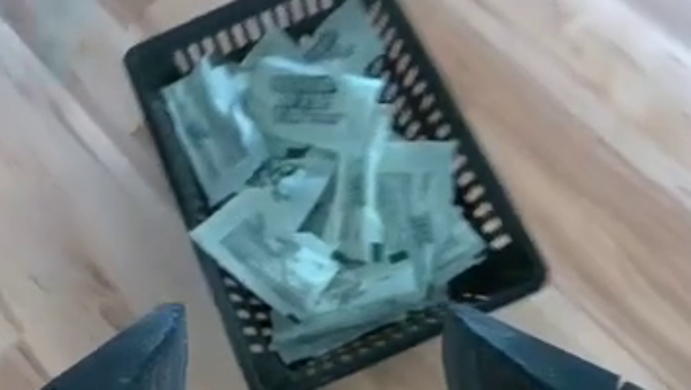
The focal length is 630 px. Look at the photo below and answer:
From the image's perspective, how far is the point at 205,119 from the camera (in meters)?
0.265

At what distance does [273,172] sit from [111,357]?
0.172 meters

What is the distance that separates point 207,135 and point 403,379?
0.434ft

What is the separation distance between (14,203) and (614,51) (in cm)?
29.5

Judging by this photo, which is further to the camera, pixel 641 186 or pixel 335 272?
pixel 641 186

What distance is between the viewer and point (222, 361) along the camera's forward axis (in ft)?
0.903

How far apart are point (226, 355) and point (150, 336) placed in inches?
7.66

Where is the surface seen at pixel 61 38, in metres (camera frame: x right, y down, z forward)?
(-0.151, -0.083, 0.323)

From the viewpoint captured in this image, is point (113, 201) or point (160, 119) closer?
point (160, 119)

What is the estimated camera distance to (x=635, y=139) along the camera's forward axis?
30.0 cm

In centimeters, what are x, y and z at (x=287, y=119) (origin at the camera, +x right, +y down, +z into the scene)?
(-2.4, -3.0, 25.3)

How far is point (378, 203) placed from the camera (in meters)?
0.257

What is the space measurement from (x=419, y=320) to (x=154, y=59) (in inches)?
5.97

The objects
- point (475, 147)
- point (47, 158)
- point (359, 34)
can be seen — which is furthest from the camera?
point (47, 158)

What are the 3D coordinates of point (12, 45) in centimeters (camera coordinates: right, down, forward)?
(-17.8, -8.0, 32.2)

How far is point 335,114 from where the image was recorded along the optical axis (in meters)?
0.245

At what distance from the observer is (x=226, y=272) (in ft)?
0.778

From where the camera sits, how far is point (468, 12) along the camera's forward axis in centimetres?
32.0

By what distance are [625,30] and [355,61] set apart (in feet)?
0.442

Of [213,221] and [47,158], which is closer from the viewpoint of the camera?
[213,221]

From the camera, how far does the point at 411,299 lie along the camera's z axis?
0.807ft

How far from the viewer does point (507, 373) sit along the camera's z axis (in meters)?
0.086

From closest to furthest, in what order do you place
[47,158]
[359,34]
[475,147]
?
[475,147]
[359,34]
[47,158]
